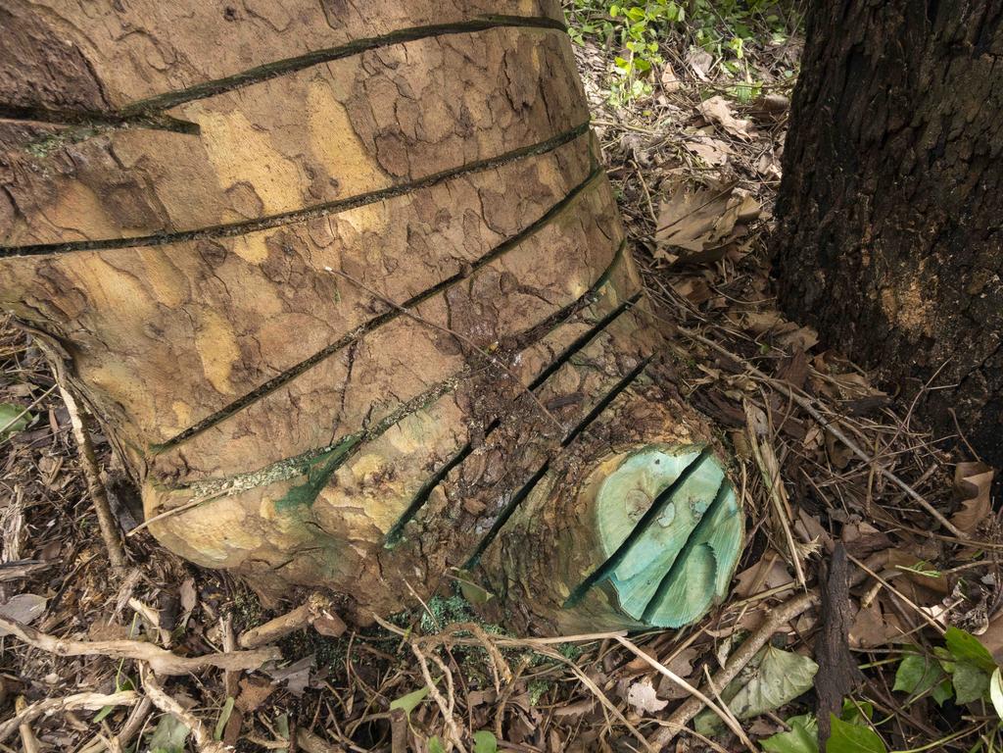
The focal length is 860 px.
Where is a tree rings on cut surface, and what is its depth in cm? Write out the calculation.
Position in the image: (668, 533)
Edges: (664, 445), (672, 626)
Apparent size = sqrt((672 - 664)^2 + (626 - 445)^2) = 181 px
Physical size: about 14.0 cm
Depth = focal length * physical size / apparent size = 860 * 14.0 / 181 = 66.5 cm
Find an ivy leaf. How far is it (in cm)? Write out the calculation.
Position in the image: (763, 686)
Edges: (696, 727), (810, 659)
Apparent size = sqrt((810 - 696)^2 + (727 - 659)^2) = 133 px
Physical size: about 11.7 cm
Depth = focal length * physical size / apparent size = 860 * 11.7 / 133 = 75.7 cm
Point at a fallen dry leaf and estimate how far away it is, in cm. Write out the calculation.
Position in the image: (704, 221)
Edges: (655, 239), (757, 202)
Apparent size = sqrt((757 - 655)^2 + (239 - 202)^2) = 109 px
Physical size: about 14.5 cm
Depth = focal length * physical size / apparent size = 860 * 14.5 / 109 = 114.4 cm
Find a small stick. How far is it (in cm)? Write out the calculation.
Position in the image: (825, 426)
Edges: (650, 315), (966, 537)
Apparent size = sqrt((966 - 650)^2 + (537 - 315)^2) = 386 px
Physical size: about 39.5 cm
Depth = focal length * physical size / apparent size = 860 * 39.5 / 386 = 88.0 cm
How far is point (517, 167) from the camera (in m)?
0.717
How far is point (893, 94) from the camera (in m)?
0.835
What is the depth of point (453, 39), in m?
0.667
